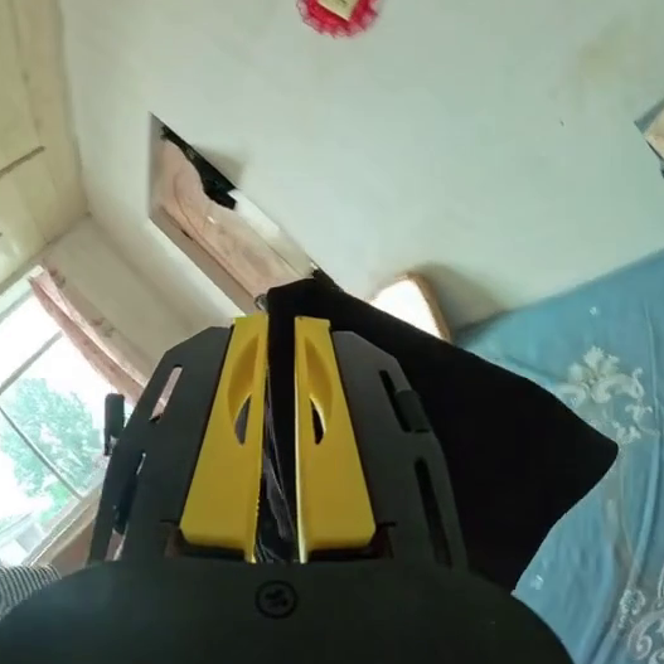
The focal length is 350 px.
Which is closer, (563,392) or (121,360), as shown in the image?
(563,392)

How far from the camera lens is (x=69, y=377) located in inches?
114.74

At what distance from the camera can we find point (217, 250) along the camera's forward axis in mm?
2350

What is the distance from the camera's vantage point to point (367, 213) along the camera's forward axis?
4.322 feet

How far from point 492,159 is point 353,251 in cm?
72.3

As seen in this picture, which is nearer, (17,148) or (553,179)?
(553,179)

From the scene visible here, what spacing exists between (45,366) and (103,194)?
6.066ft

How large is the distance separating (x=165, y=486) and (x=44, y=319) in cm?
409.8

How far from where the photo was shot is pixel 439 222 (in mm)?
1173

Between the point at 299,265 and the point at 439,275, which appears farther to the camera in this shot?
the point at 299,265

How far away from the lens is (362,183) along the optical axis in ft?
4.03

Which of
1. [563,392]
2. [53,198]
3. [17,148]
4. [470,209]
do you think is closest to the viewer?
[563,392]

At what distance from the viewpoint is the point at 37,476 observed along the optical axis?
2565 mm

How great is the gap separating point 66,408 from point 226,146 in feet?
10.03

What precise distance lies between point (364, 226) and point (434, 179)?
0.38m

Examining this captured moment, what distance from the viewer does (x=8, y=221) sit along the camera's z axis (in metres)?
2.10

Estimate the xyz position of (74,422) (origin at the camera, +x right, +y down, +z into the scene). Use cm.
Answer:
(-252.8, 92.9, 284.7)

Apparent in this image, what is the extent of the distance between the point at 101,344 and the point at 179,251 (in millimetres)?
1280

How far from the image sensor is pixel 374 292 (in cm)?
163.1

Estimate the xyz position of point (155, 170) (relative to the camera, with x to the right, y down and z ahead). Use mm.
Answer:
(-1131, -1069, 1983)

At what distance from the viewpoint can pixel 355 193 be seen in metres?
1.28

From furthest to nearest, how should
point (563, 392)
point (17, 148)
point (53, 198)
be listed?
point (53, 198)
point (17, 148)
point (563, 392)

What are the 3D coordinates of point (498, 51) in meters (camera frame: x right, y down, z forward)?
(0.441, -0.680, 0.667)
